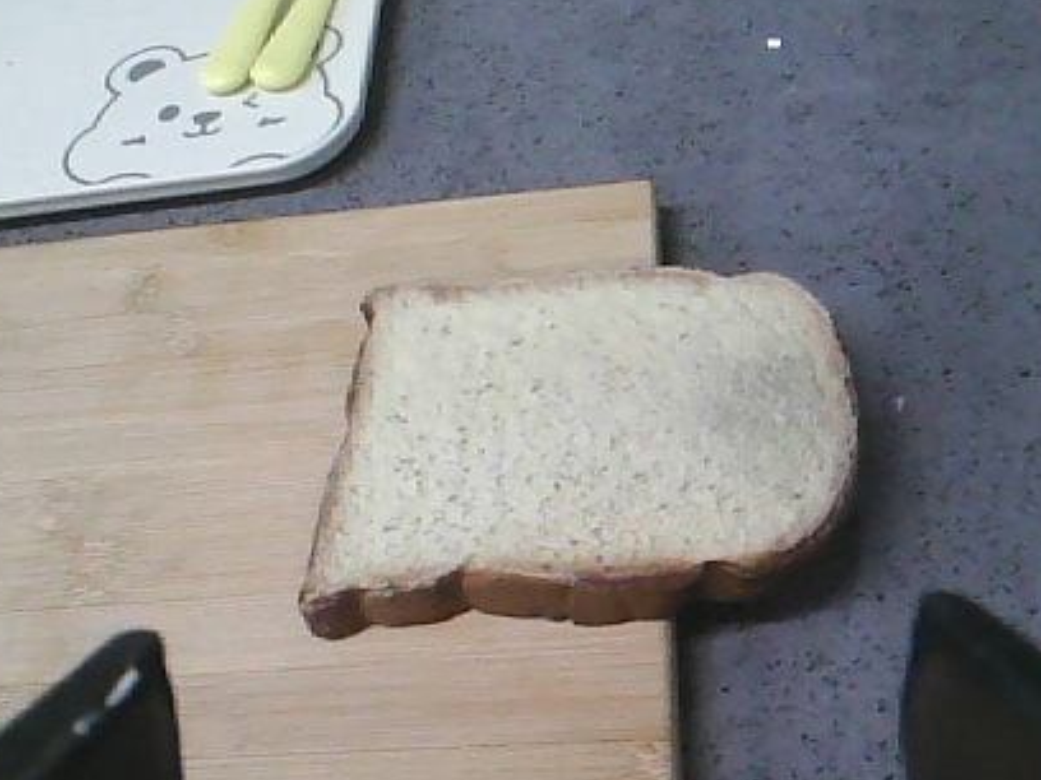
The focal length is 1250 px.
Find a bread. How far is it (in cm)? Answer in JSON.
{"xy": [585, 447], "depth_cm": 32.4}
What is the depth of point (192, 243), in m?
0.434
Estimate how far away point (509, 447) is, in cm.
32.8
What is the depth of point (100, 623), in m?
0.336
